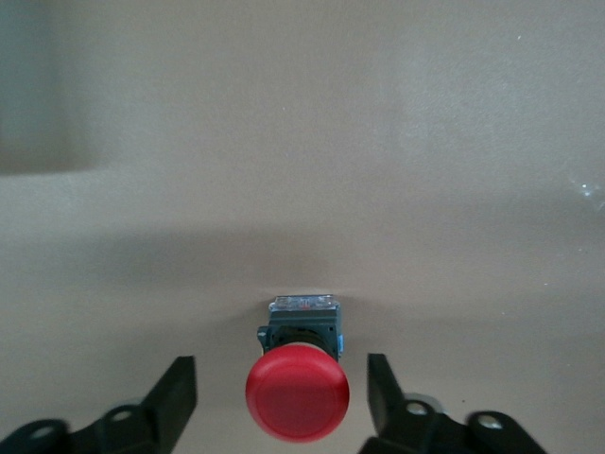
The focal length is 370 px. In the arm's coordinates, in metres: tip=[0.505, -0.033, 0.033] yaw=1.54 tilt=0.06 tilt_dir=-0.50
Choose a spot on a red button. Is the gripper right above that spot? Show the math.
Red button: at (297, 387)
Going straight down, the gripper lands at: (282, 369)
Gap right in the image ≈ 0.008 m
Gap up in the image ≈ 0.010 m (measured in the arm's xy plane; from this camera angle, the point appears below the landing spot)
Image right, in the arm's axes = (cos(yaw), sin(yaw)) = (cos(1.54), sin(1.54)) = (0.031, 1.000)
Image up, in the arm's axes = (-sin(yaw), cos(yaw)) = (-1.000, 0.031)
Move = gap right × image right + gap up × image up = 0.008 × (0.031, 1.000) + 0.010 × (-1.000, 0.031) = (-0.010, 0.008) m
Target = tip + move = (0.505, -0.033) + (-0.010, 0.008) = (0.495, -0.025) m
Length of the move = √((-0.010)² + 0.008²) = 0.013 m
Lined up (within 0.02 m)? 0.013 < 0.02, so yes
